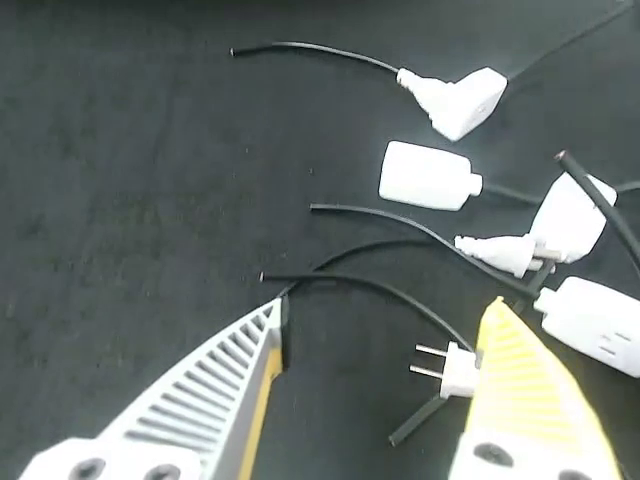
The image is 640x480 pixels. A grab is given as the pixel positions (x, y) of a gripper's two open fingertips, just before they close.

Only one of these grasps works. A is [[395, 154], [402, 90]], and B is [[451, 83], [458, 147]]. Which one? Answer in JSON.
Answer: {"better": "B", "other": "finger_hits_object"}

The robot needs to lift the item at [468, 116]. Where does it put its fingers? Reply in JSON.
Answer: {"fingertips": [[398, 108], [517, 102]]}

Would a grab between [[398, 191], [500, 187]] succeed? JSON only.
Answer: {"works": false, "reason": "finger_hits_object"}

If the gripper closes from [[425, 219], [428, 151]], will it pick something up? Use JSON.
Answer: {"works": true}

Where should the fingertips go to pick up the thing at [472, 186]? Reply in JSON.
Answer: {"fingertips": [[409, 131], [431, 241]]}

